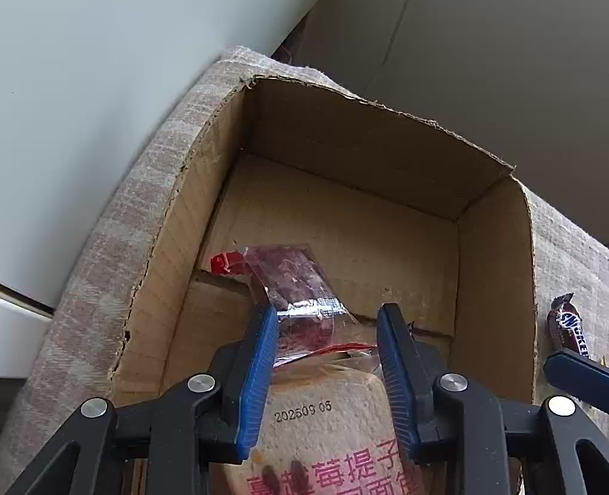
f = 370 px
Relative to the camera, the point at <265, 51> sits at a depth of 38.3 cm.
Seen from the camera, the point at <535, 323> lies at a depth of 15.1 cm.
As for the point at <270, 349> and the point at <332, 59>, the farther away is the point at <332, 59>.
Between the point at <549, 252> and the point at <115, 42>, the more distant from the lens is the point at <549, 252>.
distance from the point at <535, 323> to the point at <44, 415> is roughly 25.6 cm
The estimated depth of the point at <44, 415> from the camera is 14.2 cm.
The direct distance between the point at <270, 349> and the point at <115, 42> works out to 14.8 cm.
